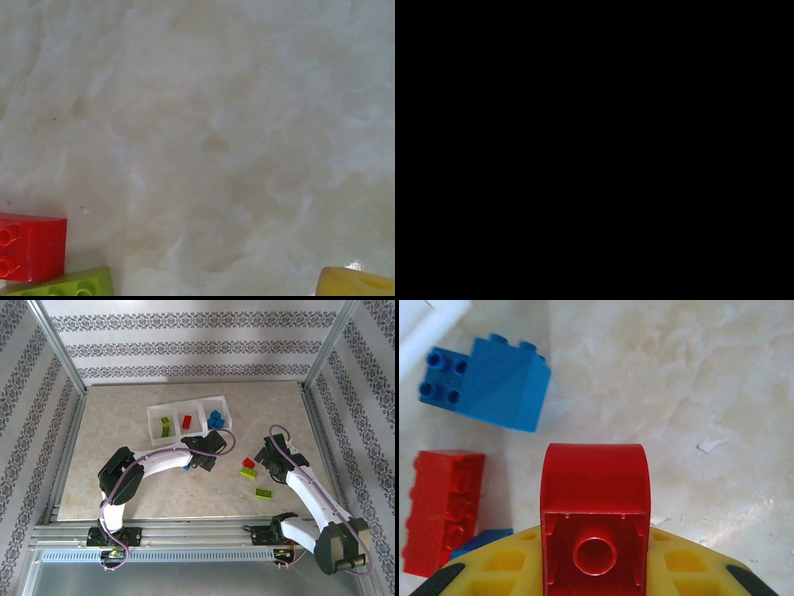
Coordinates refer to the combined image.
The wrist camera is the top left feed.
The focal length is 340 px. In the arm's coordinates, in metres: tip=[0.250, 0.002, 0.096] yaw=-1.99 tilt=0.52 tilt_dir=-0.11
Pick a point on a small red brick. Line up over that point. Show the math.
Small red brick: pixel (17, 245)
Spot straight below the gripper: (179, 230)
Offset right in the picture ~ -0.082 m
Offset up in the picture ~ -0.006 m
Picture right, in the arm's axes = (cos(yaw), sin(yaw)) = (cos(-1.99), sin(-1.99)) = (-0.407, -0.913)
Picture up, in the arm's axes = (-sin(yaw), cos(yaw)) = (0.913, -0.407)
Move = offset right * picture right + offset up * picture up = -0.082 * (-0.407, -0.913) + (-0.006) * (0.913, -0.407) = (0.028, 0.077) m
Goal = tip + move = (0.250, 0.002) + (0.028, 0.077) = (0.278, 0.079) m
Distance to move = sqrt(0.028**2 + 0.077**2) = 0.082 m
Lined up before moving (within 0.02 m)? 0.082 >= 0.02, so no
